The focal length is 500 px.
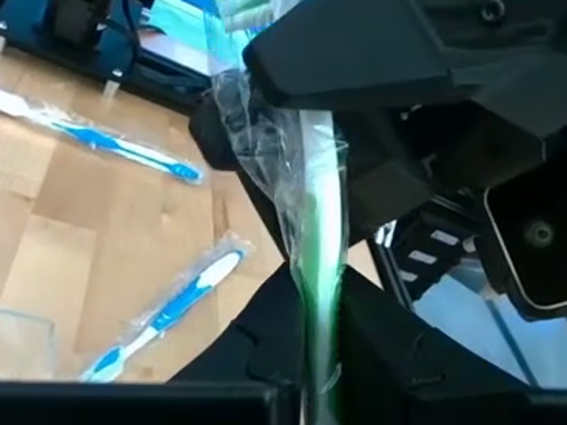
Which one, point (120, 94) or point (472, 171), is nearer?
point (472, 171)

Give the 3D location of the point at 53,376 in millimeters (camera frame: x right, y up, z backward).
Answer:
(-127, -90, -271)

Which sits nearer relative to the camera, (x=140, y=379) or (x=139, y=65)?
(x=140, y=379)

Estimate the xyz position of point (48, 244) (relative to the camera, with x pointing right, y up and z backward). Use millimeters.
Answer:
(-158, -21, -329)

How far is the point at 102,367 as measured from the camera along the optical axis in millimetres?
285

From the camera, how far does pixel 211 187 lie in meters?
0.471

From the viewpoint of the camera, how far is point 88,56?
472 mm

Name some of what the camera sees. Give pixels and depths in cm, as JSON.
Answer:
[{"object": "wrapped green toothbrush", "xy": [312, 262], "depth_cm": 9.0}]

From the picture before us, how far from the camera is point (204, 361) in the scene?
6.4 centimetres

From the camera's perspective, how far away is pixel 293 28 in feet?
0.282

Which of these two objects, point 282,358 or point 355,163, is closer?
point 282,358

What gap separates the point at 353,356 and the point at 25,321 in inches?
10.33

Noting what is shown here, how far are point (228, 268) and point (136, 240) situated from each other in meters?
0.076

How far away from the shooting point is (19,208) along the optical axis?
1.104 ft

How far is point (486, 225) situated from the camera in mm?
163

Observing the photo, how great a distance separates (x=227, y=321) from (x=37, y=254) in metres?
0.138

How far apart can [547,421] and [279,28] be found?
70mm

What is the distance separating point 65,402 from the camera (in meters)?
0.035
